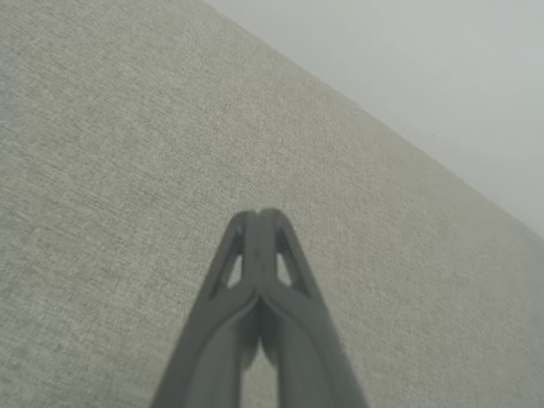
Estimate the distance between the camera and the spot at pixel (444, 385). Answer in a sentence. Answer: The camera sees the spot at pixel (444, 385) at a depth of 26.0 centimeters.
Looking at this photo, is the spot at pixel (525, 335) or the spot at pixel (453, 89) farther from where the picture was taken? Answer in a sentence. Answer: As for the spot at pixel (525, 335) and the spot at pixel (453, 89), the farther away is the spot at pixel (453, 89).
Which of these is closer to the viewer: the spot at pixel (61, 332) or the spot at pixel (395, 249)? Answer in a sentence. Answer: Looking at the spot at pixel (61, 332) and the spot at pixel (395, 249), what sits nearer the lens is the spot at pixel (61, 332).
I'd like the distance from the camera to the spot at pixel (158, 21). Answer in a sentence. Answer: Seen from the camera, the spot at pixel (158, 21) lies at a depth of 33.4 centimeters.
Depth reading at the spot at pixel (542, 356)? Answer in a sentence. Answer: The camera depth at the spot at pixel (542, 356) is 34.0 centimeters.
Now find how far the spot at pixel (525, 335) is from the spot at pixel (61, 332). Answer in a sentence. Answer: Going straight from the spot at pixel (61, 332) to the spot at pixel (525, 335) covers 31.7 centimeters.
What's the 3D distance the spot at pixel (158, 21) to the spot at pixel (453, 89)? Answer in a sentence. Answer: Taking depth into account, the spot at pixel (158, 21) and the spot at pixel (453, 89) are 44.1 centimeters apart.
